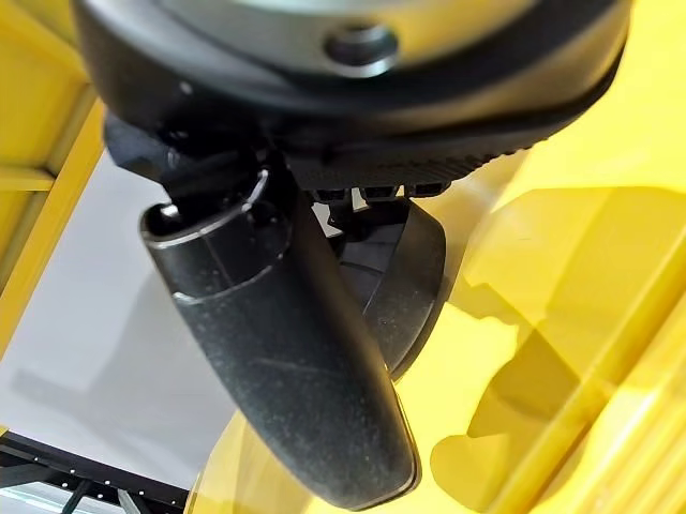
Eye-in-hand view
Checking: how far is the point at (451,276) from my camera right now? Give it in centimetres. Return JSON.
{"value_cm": 19.6}

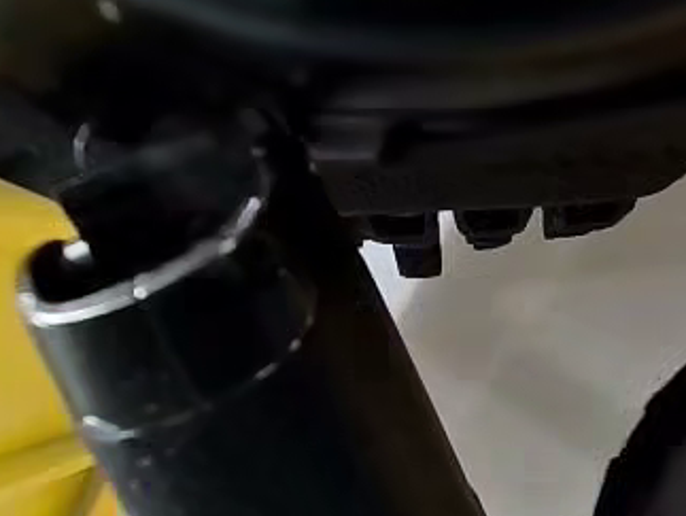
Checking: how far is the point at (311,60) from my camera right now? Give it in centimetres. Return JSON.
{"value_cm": 5.6}

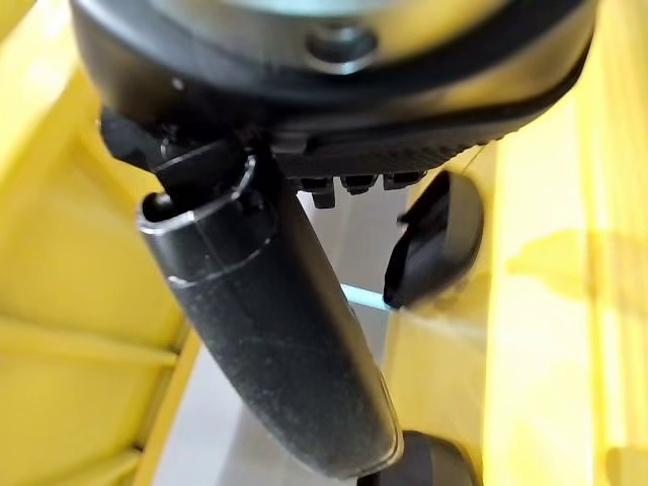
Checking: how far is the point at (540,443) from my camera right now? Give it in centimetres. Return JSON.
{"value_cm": 19.0}

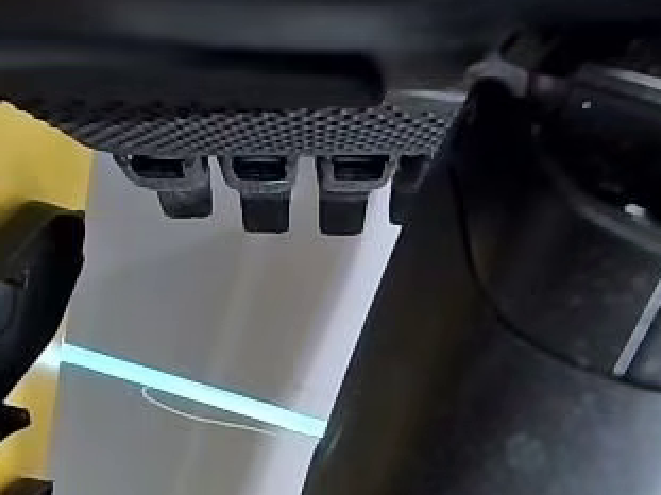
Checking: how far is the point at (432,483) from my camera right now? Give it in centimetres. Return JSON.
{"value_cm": 7.1}

